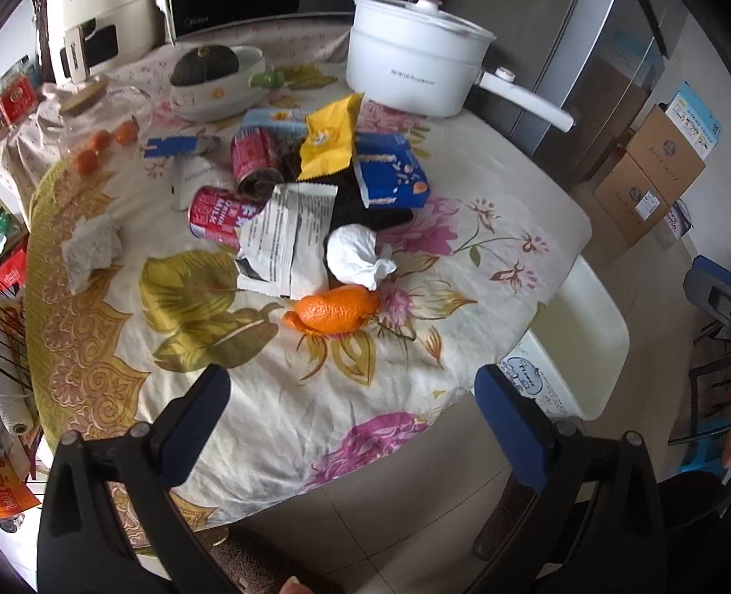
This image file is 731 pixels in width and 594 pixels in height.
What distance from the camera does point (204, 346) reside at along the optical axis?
8.00 inches

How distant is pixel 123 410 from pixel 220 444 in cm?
9.4

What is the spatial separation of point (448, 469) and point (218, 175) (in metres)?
0.598

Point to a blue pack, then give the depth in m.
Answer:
[390, 170], 0.238 m

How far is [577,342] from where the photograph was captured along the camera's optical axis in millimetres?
460

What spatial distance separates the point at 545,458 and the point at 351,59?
518mm

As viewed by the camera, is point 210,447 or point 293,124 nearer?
point 210,447

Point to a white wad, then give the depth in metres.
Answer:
(357, 255), 0.216 metres

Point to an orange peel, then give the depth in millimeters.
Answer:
(333,312), 207 millimeters

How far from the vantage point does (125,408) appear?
0.165 metres

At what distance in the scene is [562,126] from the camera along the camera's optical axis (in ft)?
1.226

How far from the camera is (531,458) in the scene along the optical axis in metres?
0.067

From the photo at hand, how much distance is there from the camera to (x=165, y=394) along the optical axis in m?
0.181

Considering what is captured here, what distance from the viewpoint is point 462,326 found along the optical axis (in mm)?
245

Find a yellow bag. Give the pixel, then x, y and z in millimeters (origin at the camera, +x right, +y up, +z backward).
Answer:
[328, 136], at (-37, 165, -266)

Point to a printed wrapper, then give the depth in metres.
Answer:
[289,234], 0.209 metres

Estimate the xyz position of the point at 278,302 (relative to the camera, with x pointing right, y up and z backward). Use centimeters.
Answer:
(-7.2, -0.5, -23.4)

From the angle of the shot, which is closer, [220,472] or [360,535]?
[220,472]

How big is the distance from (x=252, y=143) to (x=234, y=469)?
0.293m

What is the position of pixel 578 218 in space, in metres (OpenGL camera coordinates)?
(0.346, 0.122, -0.365)

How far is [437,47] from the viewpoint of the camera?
0.275 metres

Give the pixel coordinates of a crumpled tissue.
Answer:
(92, 248)

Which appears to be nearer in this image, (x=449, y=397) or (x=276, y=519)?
(x=449, y=397)
